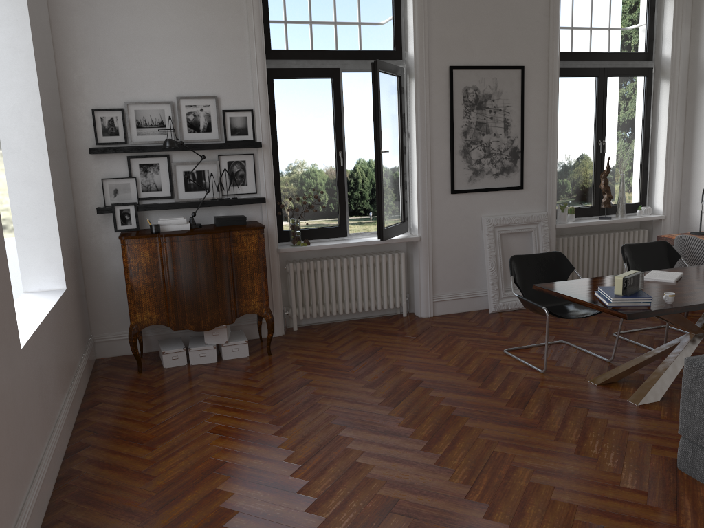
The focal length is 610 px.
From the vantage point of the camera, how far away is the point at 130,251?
16.8 ft

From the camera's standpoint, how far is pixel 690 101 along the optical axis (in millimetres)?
7257

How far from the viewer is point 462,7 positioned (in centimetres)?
628

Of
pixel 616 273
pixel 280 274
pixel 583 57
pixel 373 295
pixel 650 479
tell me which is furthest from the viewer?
pixel 616 273

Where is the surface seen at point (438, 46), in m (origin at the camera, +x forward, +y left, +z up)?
(6.28, -0.89, 2.38)

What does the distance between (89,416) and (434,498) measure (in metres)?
2.67

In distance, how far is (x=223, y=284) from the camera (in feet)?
17.5

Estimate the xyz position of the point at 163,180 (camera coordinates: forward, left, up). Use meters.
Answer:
(5.67, 1.76, 0.90)

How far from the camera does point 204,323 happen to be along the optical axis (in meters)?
5.35

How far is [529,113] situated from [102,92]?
4.37 metres

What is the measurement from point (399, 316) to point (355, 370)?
177 cm

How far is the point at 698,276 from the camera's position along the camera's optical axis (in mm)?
4722

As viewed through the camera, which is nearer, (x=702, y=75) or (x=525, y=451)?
(x=525, y=451)

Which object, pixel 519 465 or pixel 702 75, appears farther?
pixel 702 75

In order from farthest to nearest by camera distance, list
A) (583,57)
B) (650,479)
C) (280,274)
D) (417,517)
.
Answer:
(583,57) > (280,274) > (650,479) > (417,517)

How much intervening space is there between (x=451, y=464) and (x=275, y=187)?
3.67 m

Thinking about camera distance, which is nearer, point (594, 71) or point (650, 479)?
point (650, 479)

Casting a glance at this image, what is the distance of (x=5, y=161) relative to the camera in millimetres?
4398

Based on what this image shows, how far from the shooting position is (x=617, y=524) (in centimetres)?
291

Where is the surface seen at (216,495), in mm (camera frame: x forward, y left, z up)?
(3316, 735, -1186)

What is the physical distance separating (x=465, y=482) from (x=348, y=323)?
3.43m

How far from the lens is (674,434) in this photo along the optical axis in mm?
3780

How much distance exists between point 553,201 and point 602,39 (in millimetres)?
2038
